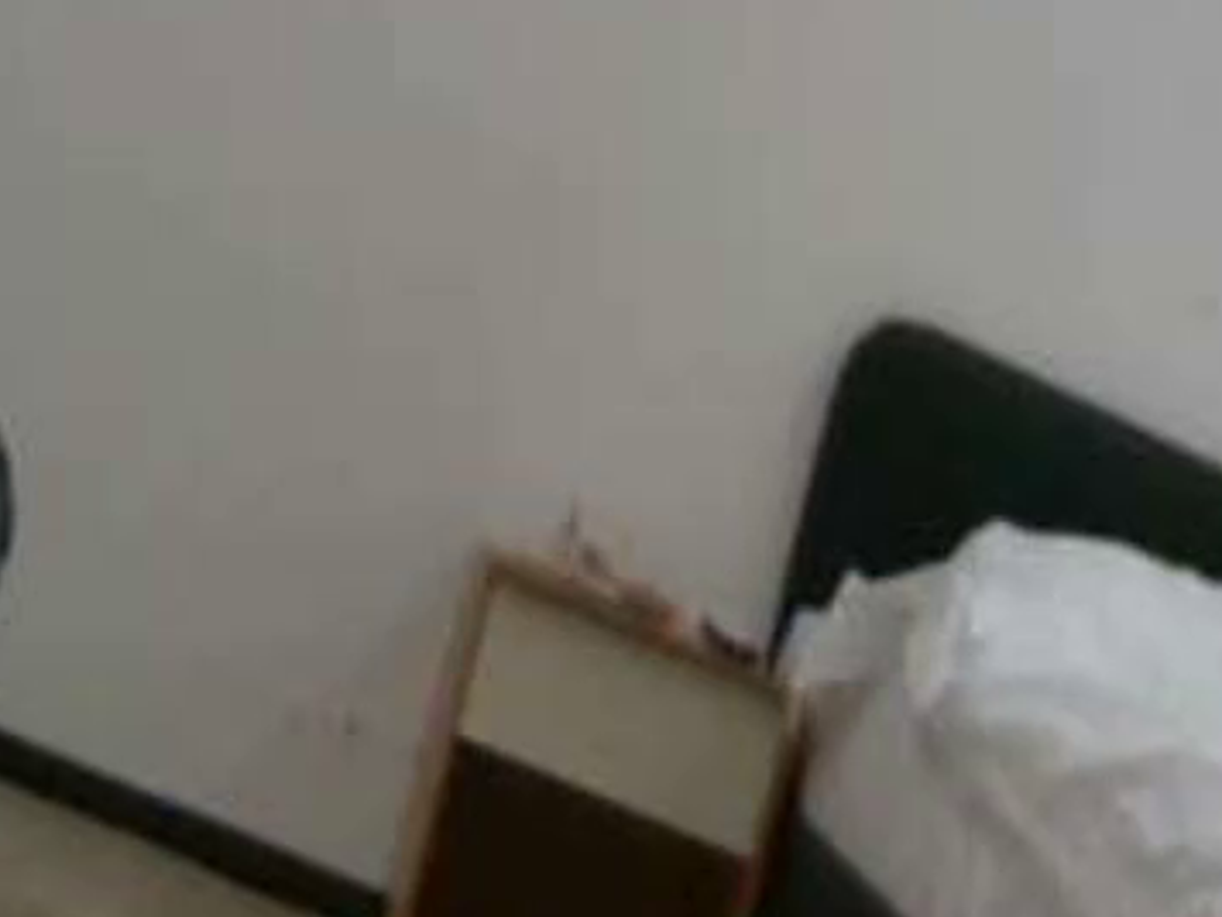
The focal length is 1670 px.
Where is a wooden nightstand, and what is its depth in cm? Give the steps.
Location: (598, 791)
Opposite edges: (415, 800), (757, 891)
Span in the image = sqrt((757 - 415)^2 + (891 - 800)^2) = 354 px
Real span ≈ 41.1 cm
Depth = focal length * real span / span in the image = 1670 * 41.1 / 354 = 193.9 cm
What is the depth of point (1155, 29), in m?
2.281
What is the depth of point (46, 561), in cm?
214.7
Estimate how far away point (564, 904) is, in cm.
200.2
